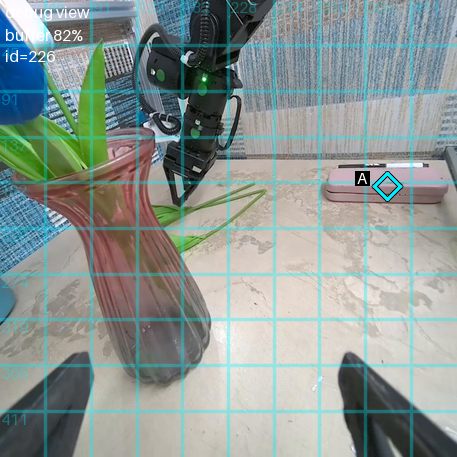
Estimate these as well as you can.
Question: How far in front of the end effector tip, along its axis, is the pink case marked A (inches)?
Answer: 12.9 inches

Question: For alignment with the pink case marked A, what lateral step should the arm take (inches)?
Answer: right 11.3 inches

